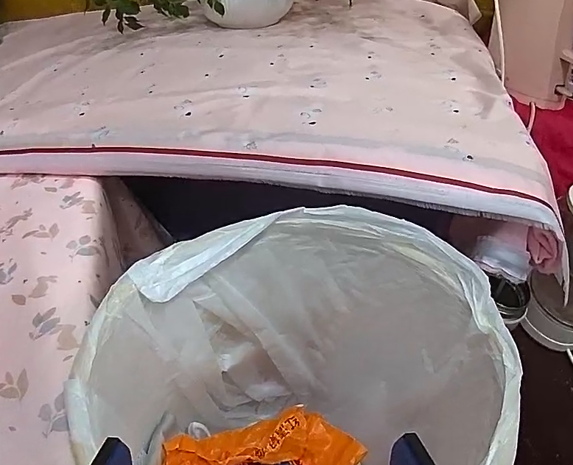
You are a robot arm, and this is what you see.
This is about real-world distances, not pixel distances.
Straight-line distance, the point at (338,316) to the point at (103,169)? The real-world distance between the point at (338,316) and the point at (103,169) is approximately 26 centimeters.
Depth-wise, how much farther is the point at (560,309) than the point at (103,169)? Along the viewing axis, the point at (560,309) lies beyond the point at (103,169) by 15 centimeters.
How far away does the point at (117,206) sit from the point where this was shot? In camera coordinates, the point at (117,206) has a depth of 47 centimeters.
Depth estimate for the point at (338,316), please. From where the picture was taken, the point at (338,316) is about 36 centimeters away.
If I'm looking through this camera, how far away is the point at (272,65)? In camera coordinates, the point at (272,65) has a depth of 54 centimeters.
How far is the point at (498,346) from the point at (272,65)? A straight line from the point at (498,346) to the point at (272,65) would be 43 centimeters long.
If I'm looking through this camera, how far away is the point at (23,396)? From the viewpoint of this photo, the point at (23,396) is 23 centimeters away.
